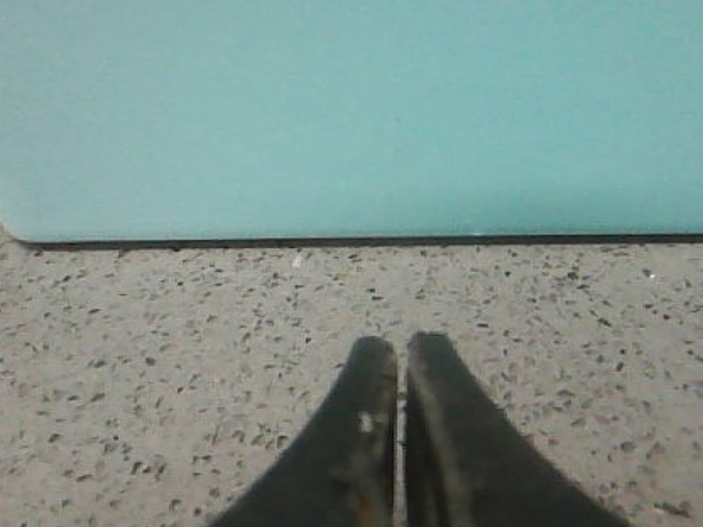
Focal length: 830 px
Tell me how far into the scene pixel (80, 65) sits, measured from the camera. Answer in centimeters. 18.8cm
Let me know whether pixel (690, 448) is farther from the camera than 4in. Yes
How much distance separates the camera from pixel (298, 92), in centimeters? 18.9cm
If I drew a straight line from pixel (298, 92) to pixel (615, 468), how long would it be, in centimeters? 10.5cm
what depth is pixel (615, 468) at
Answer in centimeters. 16.5cm
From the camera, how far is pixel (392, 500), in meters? 0.072m
